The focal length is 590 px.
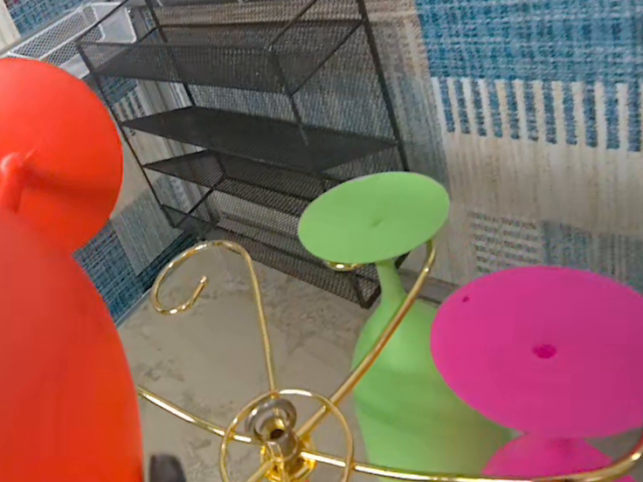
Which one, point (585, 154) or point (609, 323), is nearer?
point (609, 323)

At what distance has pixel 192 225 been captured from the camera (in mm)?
840

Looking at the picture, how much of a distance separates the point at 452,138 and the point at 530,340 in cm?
43.0

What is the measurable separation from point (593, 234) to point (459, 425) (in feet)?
1.112

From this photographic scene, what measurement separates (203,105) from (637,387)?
70.3cm

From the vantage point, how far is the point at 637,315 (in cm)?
25.4

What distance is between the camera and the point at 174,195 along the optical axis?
0.962 m

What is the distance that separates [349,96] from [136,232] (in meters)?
0.416

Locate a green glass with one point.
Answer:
(393, 371)

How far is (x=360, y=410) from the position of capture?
1.243 ft

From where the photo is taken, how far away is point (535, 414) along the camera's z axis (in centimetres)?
23.4

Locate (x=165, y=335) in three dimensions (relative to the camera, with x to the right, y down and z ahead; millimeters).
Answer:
(-216, 123, 807)

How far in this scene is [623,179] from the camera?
59.7cm

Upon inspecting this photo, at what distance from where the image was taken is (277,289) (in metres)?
0.826

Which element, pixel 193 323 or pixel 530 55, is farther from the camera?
pixel 193 323

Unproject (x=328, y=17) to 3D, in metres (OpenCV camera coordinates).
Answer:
(0.003, -0.200, 0.572)

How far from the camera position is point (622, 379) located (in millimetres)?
238
